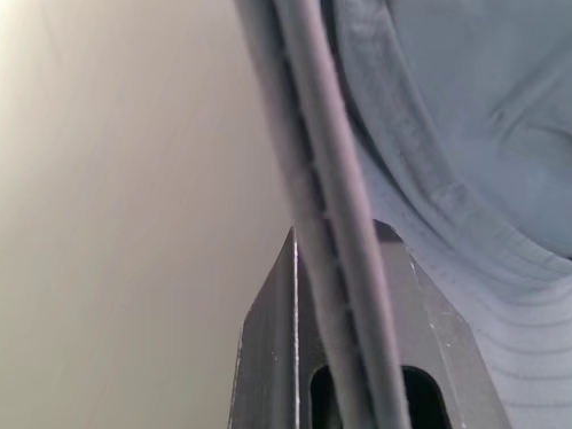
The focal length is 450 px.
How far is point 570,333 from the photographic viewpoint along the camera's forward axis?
0.431ft

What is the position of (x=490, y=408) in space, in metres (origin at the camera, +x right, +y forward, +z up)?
(0.026, 0.059, -0.025)

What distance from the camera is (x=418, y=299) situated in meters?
0.07

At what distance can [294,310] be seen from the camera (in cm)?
6.9

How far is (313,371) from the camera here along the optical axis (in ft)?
0.20

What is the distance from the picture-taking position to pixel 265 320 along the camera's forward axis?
0.228 ft

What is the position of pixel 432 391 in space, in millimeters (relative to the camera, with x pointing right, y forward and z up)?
(19, 61, -23)

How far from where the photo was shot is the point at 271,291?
0.07 metres

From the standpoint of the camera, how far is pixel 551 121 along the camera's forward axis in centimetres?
11.9

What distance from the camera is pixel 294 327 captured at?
0.07 m

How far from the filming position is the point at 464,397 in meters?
0.06

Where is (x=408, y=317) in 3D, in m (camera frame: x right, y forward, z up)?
(0.018, 0.069, -0.015)
